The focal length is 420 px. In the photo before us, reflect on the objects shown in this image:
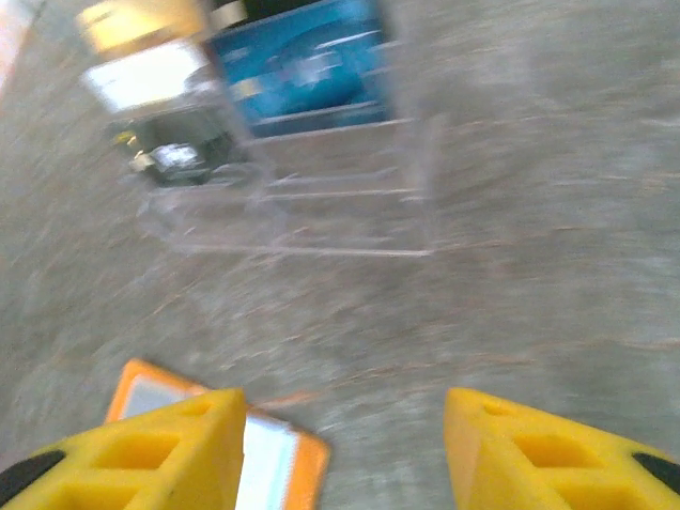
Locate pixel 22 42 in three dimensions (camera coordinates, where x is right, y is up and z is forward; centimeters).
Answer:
(-51.7, 34.7, 67.8)

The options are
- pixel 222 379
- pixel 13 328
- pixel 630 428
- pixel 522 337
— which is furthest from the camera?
pixel 13 328

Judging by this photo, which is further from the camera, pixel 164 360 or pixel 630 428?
pixel 164 360

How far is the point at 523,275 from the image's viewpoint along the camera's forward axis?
19.0 centimetres

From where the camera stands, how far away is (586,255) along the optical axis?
0.18 m

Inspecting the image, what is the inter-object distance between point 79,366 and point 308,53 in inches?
11.24

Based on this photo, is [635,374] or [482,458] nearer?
[482,458]

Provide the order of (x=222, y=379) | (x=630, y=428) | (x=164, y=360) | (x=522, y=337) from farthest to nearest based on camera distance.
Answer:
1. (x=164, y=360)
2. (x=222, y=379)
3. (x=522, y=337)
4. (x=630, y=428)

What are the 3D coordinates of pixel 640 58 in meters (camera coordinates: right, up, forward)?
(0.144, 0.094, 0.195)

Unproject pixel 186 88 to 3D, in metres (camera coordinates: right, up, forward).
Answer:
(-0.083, 0.091, 0.226)

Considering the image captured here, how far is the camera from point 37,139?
0.49 meters

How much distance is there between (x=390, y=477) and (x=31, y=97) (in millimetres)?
625

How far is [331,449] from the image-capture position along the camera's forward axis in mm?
206

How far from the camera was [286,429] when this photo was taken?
22.0 centimetres

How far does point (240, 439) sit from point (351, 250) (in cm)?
15.6

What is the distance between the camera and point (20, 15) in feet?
2.21

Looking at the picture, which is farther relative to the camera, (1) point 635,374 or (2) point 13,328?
(2) point 13,328

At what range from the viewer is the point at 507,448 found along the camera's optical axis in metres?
0.07

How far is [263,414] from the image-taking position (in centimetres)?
23.0

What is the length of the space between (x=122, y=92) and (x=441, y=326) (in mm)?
225

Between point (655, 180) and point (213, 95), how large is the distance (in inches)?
8.45

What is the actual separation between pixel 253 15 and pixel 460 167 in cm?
12.7

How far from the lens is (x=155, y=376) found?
0.27 meters
